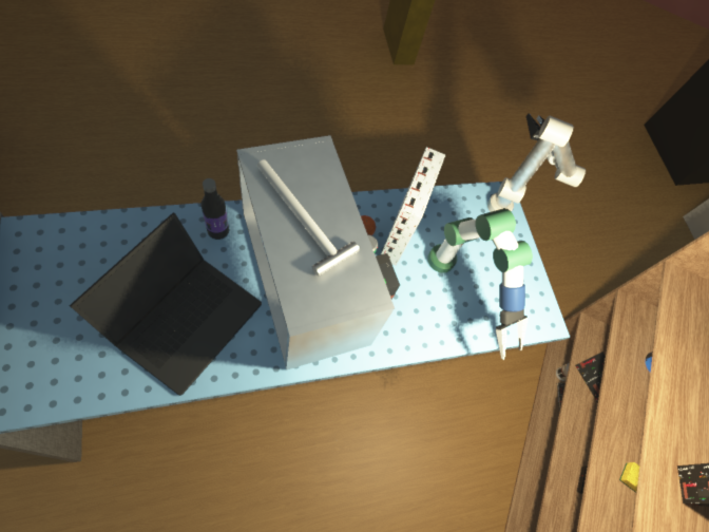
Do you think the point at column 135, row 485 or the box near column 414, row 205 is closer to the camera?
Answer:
the box near column 414, row 205
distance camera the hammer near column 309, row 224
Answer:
It's roughly 110 centimetres from the lens.
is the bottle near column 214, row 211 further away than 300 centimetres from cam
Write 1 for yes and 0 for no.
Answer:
0
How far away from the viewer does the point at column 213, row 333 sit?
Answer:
127 centimetres, roughly.
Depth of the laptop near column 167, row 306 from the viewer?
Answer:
Approximately 128 centimetres.
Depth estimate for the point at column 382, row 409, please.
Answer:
It's about 192 centimetres away.
